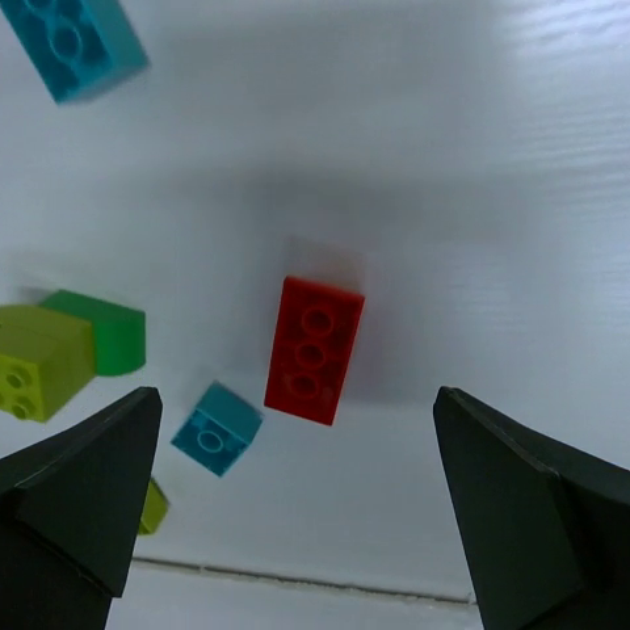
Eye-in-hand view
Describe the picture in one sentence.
Seen from above, a dark two-jawed gripper is open over a pale surface with red, blue, green and yellow-green toy bricks scattered on it.

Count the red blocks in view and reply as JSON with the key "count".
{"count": 1}

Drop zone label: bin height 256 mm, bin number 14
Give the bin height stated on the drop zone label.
256 mm

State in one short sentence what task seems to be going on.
A gripper seems to be getting ready to pick up a toy brick.

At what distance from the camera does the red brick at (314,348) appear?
I'd say 21.1 cm.

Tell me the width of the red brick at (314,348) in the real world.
It's about 3.2 cm across.

